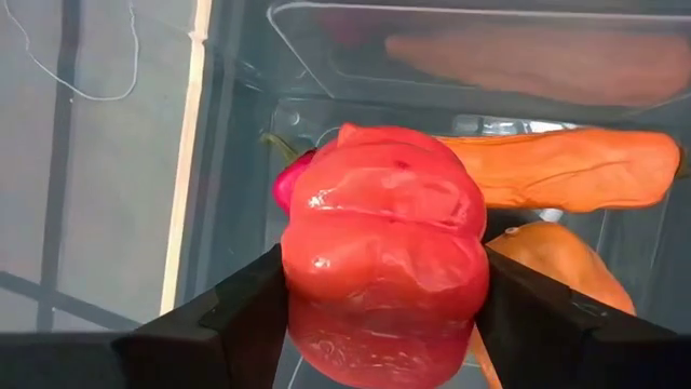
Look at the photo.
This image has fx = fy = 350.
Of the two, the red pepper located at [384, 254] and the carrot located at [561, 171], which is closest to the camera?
red pepper
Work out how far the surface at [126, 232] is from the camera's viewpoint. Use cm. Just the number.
23.3
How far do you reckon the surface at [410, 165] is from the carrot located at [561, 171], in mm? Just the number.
90
